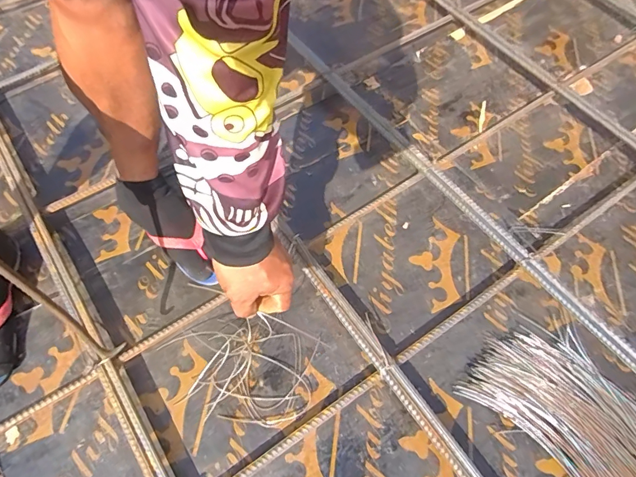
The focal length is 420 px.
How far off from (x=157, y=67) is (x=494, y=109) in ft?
2.461

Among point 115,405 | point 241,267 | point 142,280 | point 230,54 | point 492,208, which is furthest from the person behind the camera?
point 492,208

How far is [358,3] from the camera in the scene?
41.37 inches

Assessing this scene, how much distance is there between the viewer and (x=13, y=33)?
89.9 cm

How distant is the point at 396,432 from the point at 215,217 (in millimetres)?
389

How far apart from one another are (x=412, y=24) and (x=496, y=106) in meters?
0.321

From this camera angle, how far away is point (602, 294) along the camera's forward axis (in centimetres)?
67.9

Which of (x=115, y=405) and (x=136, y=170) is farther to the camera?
(x=136, y=170)

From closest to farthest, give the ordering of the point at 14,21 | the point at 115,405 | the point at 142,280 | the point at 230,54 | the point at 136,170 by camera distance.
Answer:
the point at 230,54, the point at 115,405, the point at 136,170, the point at 142,280, the point at 14,21

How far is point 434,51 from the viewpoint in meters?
0.945

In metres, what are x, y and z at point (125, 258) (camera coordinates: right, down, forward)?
(-0.307, 0.033, 0.663)

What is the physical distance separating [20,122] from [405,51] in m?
0.790

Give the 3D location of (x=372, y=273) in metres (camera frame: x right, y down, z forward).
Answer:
(0.085, 0.055, 0.674)

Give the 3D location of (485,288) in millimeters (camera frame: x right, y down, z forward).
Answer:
(257, 78, 662)

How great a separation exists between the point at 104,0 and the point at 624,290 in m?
0.796

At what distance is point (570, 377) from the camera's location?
0.599 meters

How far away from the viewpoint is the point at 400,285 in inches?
26.22

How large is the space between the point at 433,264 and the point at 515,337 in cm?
15.7

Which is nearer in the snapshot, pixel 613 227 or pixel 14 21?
pixel 613 227

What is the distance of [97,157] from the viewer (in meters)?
0.762

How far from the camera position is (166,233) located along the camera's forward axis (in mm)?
631

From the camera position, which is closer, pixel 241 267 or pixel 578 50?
pixel 241 267

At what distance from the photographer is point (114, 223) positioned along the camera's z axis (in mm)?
687
